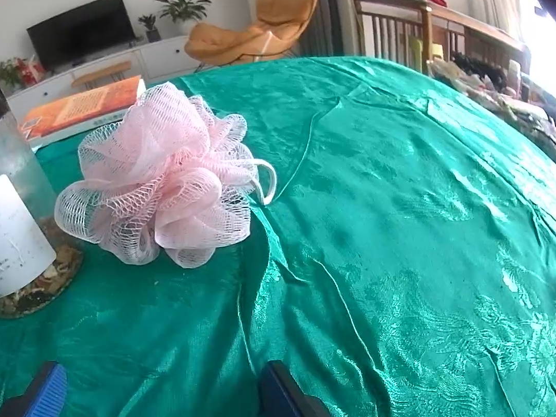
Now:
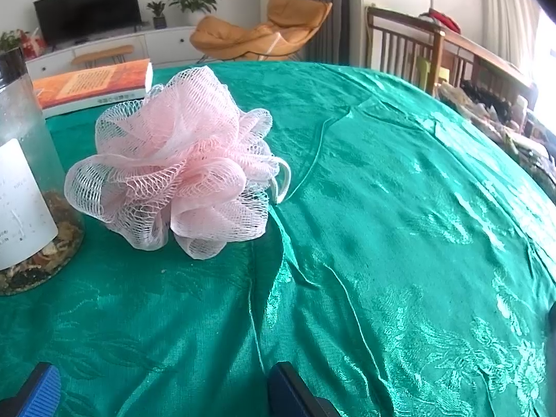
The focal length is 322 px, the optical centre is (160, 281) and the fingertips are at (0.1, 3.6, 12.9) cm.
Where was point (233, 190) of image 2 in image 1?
[210, 198]
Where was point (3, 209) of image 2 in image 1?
[1, 239]
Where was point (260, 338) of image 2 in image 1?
[250, 338]
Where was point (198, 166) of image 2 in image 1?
[176, 179]
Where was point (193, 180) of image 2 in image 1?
[172, 193]
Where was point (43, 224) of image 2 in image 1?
[41, 250]
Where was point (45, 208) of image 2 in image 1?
[41, 234]
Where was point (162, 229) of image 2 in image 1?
[150, 243]
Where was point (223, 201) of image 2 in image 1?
[203, 209]
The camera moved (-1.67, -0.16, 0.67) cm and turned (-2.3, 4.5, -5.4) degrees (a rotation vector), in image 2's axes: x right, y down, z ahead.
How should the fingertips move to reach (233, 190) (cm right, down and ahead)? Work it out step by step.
Same point in image 1: (210, 198)
Lens distortion: small
Corrected for the turn = (210, 198) rotated by (2.3, -4.5, 5.4) degrees = (193, 189)
Shift in x = 193 - 233 = -40 px
Pixels from centre = 193 - 160 = 33 px
Depth = (focal length * move right - pixels from centre * move ahead) / shift = (322 * (-1.67) - 33 * 0.67) / (-40) = (-537.74 - 22.11) / (-40) = -559.85 / (-40) = 14.0 cm
Right of the camera ~ 3.3 cm
Down from the camera ~ -4.1 cm
From the fingertips = (right, down, depth) - fingertips = (3.3, -4.1, 14.0) - (0.1, 3.6, 12.9) = (3.2, -7.7, 1.1) cm
Between the fingers? no
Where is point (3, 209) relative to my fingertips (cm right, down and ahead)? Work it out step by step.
Same point in image 1: (1, 239)
Lens distortion: large, but it has little effect on this depth
Corrected for the turn = (1, 239) rotated by (2.3, -4.5, 5.4) degrees = (-27, 207)
Shift in x = -27 - 3 = -30 px
Pixels from centre = -27 - 160 = -187 px
Depth = (focal length * move right - pixels from centre * move ahead) / shift = (322 * (-1.67) - (-187) * 0.67) / (-30) = (-537.74 - (-125.29)) / (-30) = -412.45 / (-30) = 13.7 cm
Right of the camera ~ -7.4 cm
Down from the camera ~ -3.4 cm
From the fingertips = (right, down, depth) - fingertips = (-7.4, -3.4, 13.7) - (0.1, 3.6, 12.9) = (-7.5, -7.0, 0.8) cm
Between the fingers? no
